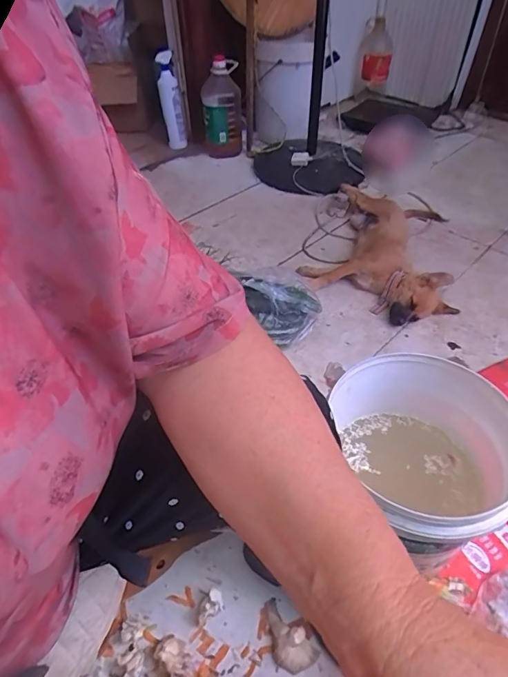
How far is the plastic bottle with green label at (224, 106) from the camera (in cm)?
175.4
